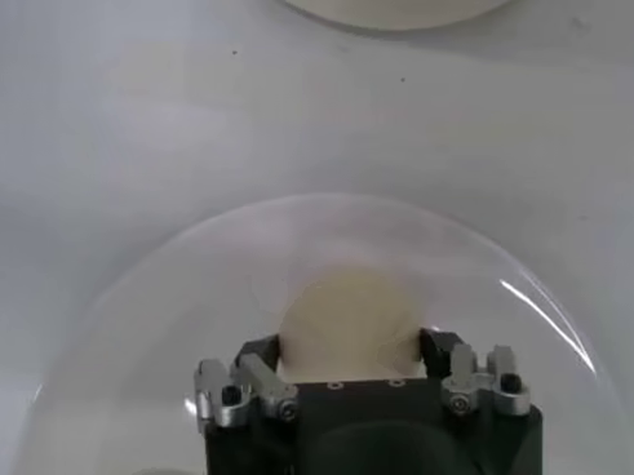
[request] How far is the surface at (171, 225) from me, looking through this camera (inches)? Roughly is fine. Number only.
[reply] 10
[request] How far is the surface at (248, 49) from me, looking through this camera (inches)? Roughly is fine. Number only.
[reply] 11
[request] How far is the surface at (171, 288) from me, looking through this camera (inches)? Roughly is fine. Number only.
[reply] 9
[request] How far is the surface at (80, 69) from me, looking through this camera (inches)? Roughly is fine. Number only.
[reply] 11
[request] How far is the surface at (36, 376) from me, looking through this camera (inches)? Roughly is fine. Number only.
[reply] 9
